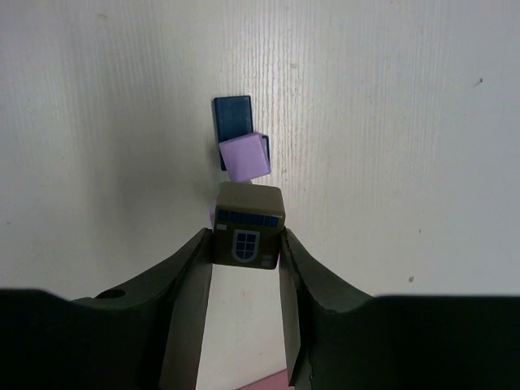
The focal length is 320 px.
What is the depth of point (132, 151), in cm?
26.7
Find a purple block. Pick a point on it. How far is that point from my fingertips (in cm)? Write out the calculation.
Where the fingertips would meet: at (246, 235), depth ≈ 14.9 cm
Purple block: at (244, 154), depth ≈ 22.2 cm
Ahead = object depth - fingertip depth = 22.2 - 14.9 = 7.3 cm
Right of the fingertips ≈ -0.4 cm
Down from the fingertips ≈ -4.8 cm
Straight-line distance = sqrt(ahead^2 + right^2 + down^2) = sqrt(7.3^2 + (-0.4)^2 + (-4.8)^2) = 8.7 cm
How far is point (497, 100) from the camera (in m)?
0.299
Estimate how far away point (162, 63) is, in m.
0.252
